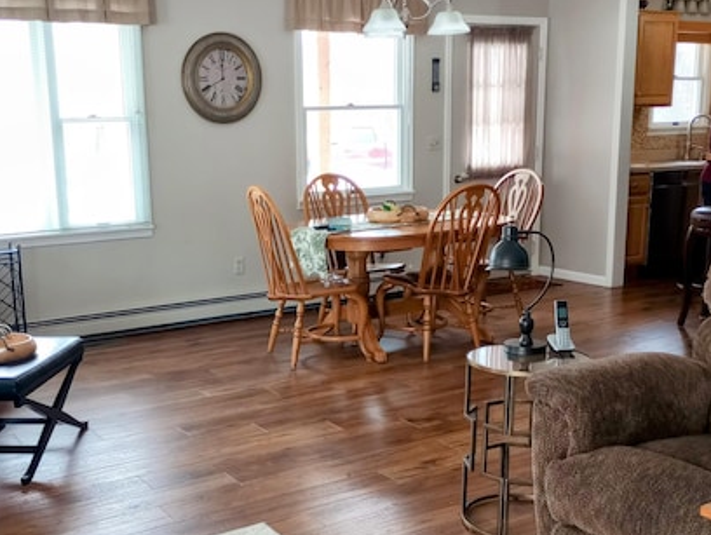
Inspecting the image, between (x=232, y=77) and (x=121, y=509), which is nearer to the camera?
(x=121, y=509)

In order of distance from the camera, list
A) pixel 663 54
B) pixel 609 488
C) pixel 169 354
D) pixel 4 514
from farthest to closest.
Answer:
pixel 663 54, pixel 169 354, pixel 4 514, pixel 609 488

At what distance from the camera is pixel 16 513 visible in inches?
118

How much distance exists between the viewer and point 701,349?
268 cm

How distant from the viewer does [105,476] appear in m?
3.32

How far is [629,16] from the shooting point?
22.4ft

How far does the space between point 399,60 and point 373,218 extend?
78.3 inches

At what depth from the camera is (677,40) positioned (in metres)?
7.81

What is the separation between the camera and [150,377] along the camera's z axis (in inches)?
185

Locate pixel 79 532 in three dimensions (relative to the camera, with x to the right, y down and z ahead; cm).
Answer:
(-90, 86, 284)

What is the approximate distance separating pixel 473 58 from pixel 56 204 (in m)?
3.39

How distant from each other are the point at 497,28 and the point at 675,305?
8.18 ft

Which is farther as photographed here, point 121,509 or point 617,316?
point 617,316

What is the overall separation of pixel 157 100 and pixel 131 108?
172mm

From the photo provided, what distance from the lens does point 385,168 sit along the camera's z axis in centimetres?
681

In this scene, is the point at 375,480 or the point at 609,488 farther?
the point at 375,480

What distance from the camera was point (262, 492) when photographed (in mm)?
3171

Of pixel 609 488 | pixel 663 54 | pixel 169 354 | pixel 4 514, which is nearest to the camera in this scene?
pixel 609 488

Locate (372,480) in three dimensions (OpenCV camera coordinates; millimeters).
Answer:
(61, 781, 3298)

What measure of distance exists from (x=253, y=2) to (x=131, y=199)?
4.96 ft

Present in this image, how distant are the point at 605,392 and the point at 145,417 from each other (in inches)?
91.7

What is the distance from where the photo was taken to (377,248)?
465 cm

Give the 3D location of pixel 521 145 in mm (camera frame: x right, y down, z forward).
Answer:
(1320, -966, 7407)
